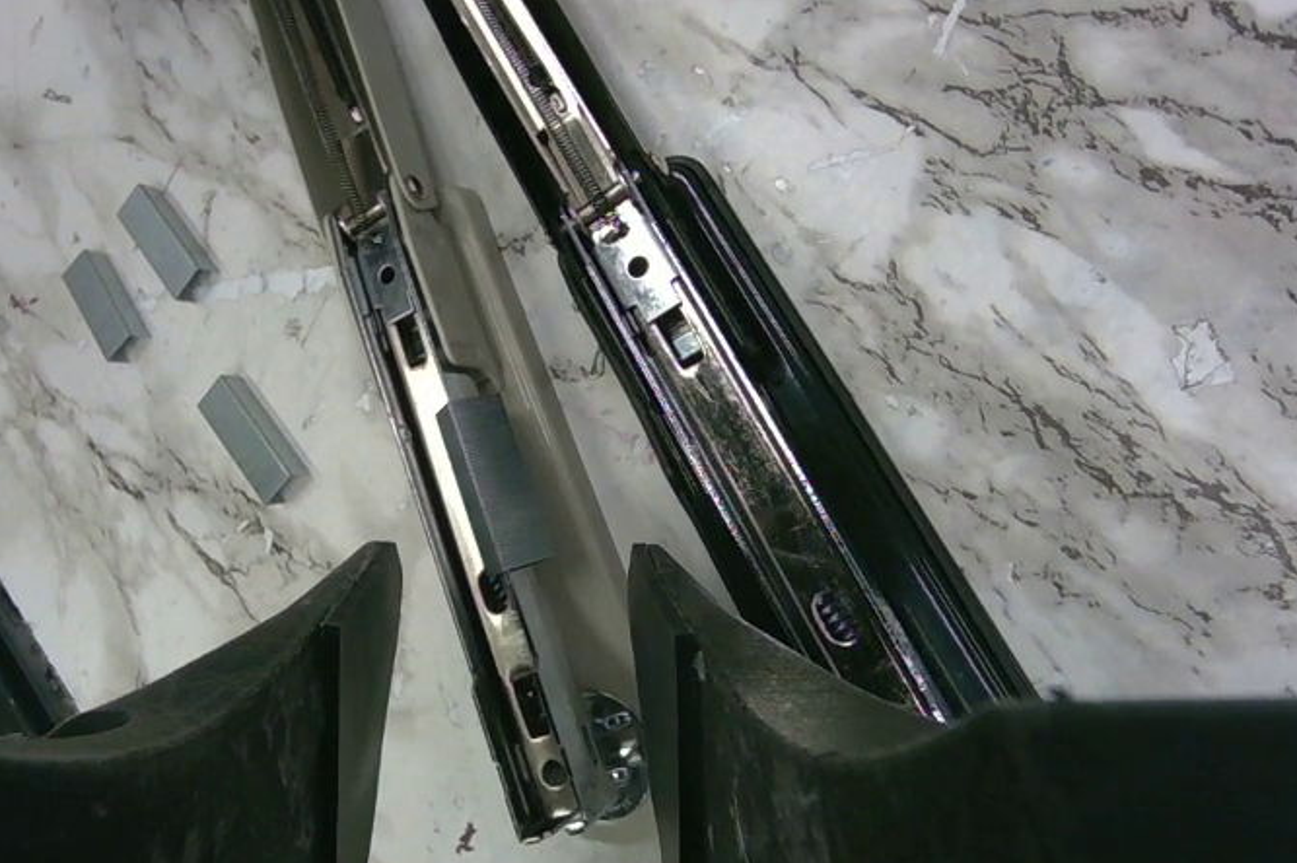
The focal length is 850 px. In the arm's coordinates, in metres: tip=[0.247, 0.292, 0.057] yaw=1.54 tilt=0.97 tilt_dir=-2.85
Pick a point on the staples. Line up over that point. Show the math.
Staples: at (494, 483)
Spot straight below the gripper: (587, 546)
Error right in the picture ≈ -0.013 m
Error up in the picture ≈ 0.014 m
Picture right, in the arm's axes = (cos(yaw), sin(yaw)) = (cos(1.54), sin(1.54)) = (0.031, 1.000)
Picture up, in the arm's axes = (-sin(yaw), cos(yaw)) = (-1.000, 0.031)
Move = error right × picture right + error up × picture up = -0.013 × (0.031, 1.000) + 0.014 × (-1.000, 0.031) = (-0.014, -0.013) m
Target = tip + move = (0.247, 0.292) + (-0.014, -0.013) = (0.233, 0.279) m
Distance to move = √((-0.014)² + (-0.013)²) = 0.019 m
Lined up already (within 0.02 m)? 0.019 < 0.02, so yes
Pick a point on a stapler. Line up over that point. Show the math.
Stapler: at (776, 428)
Spot straight below the gripper: (587, 546)
Error right in the picture ≈ 0.042 m
Error up in the picture ≈ 0.023 m
Picture right, in the arm's axes = (cos(yaw), sin(yaw)) = (cos(1.54), sin(1.54)) = (0.031, 1.000)
Picture up, in the arm's axes = (-sin(yaw), cos(yaw)) = (-1.000, 0.031)
Move = error right × picture right + error up × picture up = 0.042 × (0.031, 1.000) + 0.023 × (-1.000, 0.031) = (-0.022, 0.043) m
Target = tip + move = (0.247, 0.292) + (-0.022, 0.043) = (0.225, 0.335) m
Distance to move = √((-0.022)² + 0.043²) = 0.048 m
Lined up already (within 0.02 m)? 0.048 ≥ 0.02, so no
